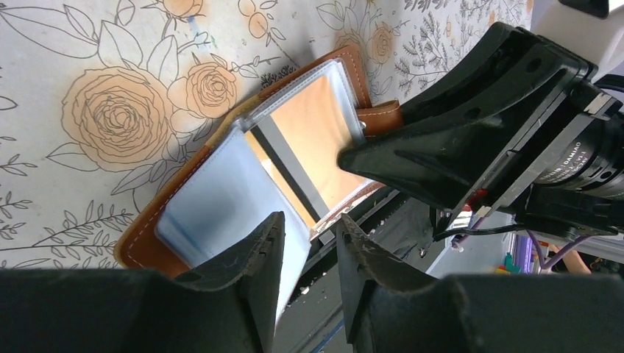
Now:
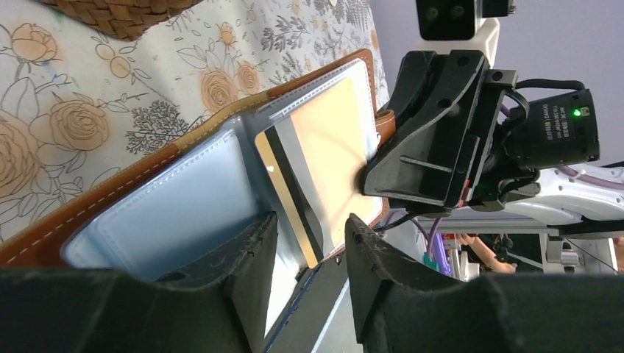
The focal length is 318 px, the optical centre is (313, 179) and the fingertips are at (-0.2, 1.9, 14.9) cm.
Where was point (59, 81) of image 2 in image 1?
[200, 40]
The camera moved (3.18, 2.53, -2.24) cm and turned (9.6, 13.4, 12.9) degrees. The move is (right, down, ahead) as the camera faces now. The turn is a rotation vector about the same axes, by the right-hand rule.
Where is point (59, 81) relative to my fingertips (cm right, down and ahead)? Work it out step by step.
Match in image 1: (200, 40)
Lens distortion: small
Without the rotation = (200, 40) rotated by (-9.6, -13.4, -12.9) degrees = (91, 125)
Shift in y = 125 - 81 = 44 px
Pixels from centre = 125 - 179 = -54 px
Depth = (focal length · move down - pixels from centre · move ahead) / shift = (318 · 2.53 - (-54) · (-2.24)) / 44 = (804.54 - 120.96) / 44 = 683.58 / 44 = 15.5 cm
Right of the camera ≈ -12.6 cm
Down from the camera ≈ -4.9 cm
From the fingertips = (right, down, depth) - fingertips = (-12.6, -4.9, 15.5) - (-0.2, 1.9, 14.9) = (-12.4, -6.8, 0.6) cm
Between the fingers? no
